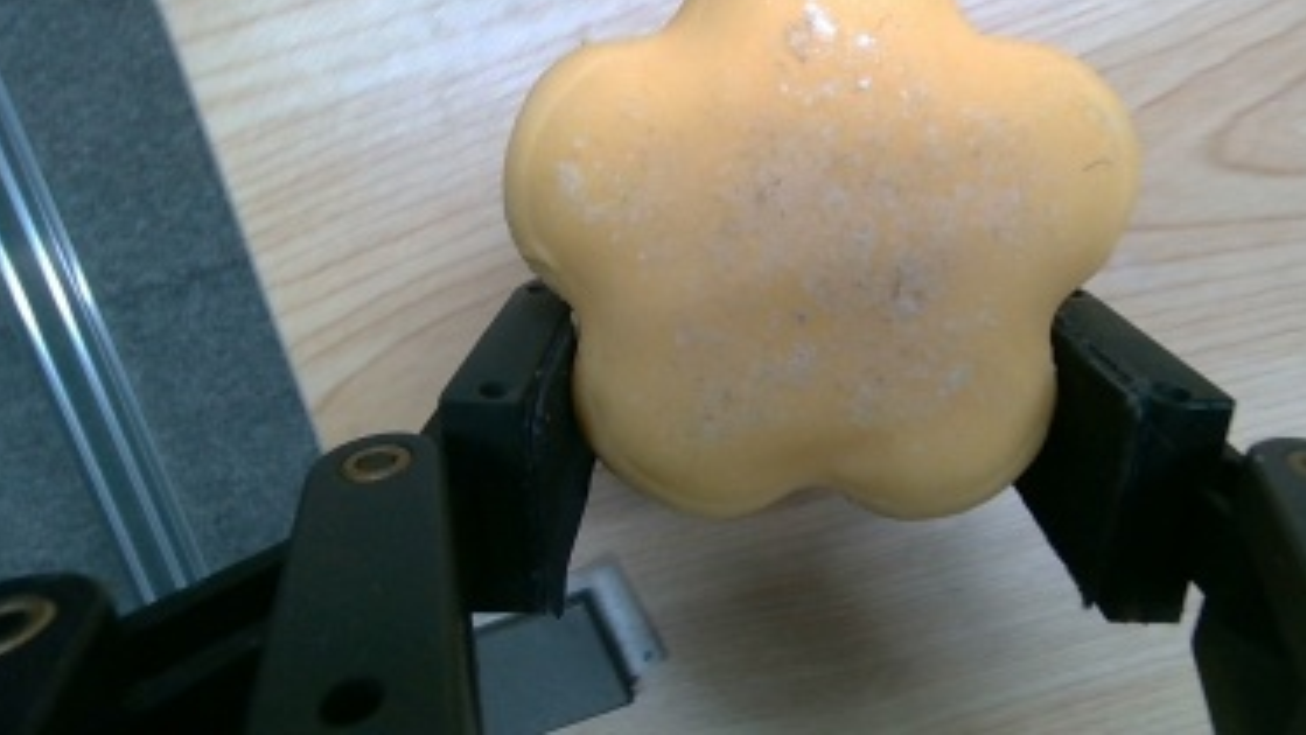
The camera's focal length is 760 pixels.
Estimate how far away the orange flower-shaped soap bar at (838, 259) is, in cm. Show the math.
Actual span ≈ 6.2 cm
Endpoints: (574, 52), (1045, 422)
Apparent span = √((1045 - 574)² + (422 - 52)²) = 599 px
Depth = focal length × actual span / apparent span = 760 × 6.2 / 599 = 7.9 cm
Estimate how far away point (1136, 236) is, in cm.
11.4
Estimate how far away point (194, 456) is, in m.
0.806
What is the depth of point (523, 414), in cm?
7.1
